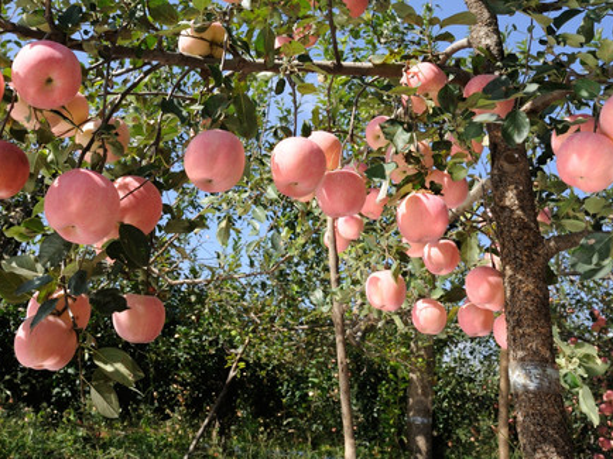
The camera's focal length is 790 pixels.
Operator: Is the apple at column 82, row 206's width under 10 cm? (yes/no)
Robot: Yes.
